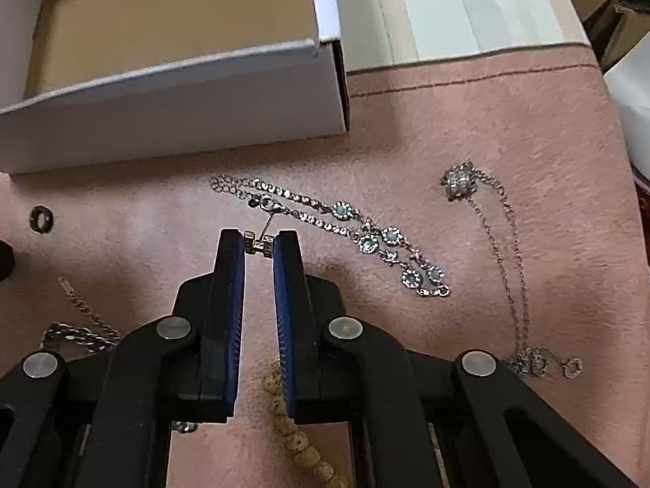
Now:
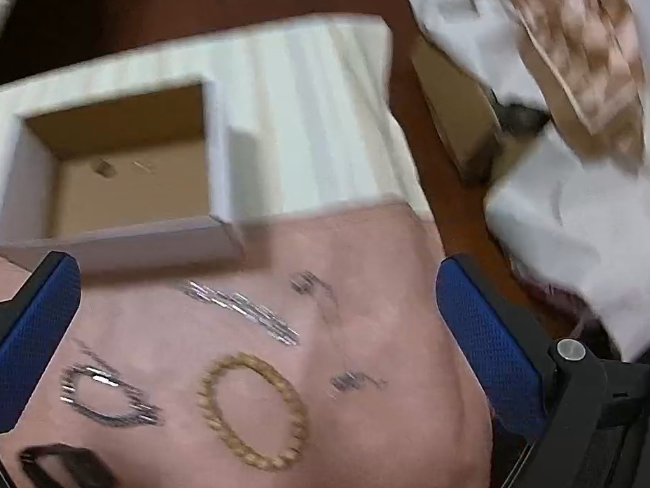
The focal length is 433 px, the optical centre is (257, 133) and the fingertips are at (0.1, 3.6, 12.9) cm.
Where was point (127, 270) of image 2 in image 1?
[143, 159]
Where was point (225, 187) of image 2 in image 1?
out of view
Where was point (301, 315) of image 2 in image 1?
[451, 238]
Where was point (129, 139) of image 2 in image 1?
out of view
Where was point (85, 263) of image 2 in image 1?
[68, 145]
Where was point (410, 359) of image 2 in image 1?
[618, 324]
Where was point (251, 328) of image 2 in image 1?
[361, 263]
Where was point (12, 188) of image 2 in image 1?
out of view
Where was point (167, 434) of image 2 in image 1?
[211, 450]
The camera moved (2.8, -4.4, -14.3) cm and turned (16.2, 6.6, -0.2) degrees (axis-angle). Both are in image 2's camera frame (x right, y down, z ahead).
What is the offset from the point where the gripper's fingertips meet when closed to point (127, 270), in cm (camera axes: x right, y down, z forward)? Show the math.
In image 1: (143, 159)
Lens distortion: too large to triangulate
Depth: about 31.5 cm
Right of the camera: about -10.2 cm
Down from the camera: about 10.7 cm
From the fingertips = (right, down, depth) - fingertips = (-10.2, 10.7, 31.5) - (0.1, 3.6, 12.9) = (-10.3, 7.1, 18.6) cm
Between the fingers? no
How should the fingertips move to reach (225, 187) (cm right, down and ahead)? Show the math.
In image 1: out of view, so can't triangulate
Depth: about 27.0 cm
Right of the camera = (x - centre x) * depth / focal length = (225 - 257) * 27.0 / 433 = -2.0 cm
Down from the camera = (y - centre y) * depth / focal length = (187 - 133) * 27.0 / 433 = 3.4 cm
From the fingertips = (right, down, depth) - fingertips = (-2.0, 3.4, 27.0) - (0.1, 3.6, 12.9) = (-2.1, -0.2, 14.1) cm
Between the fingers? no
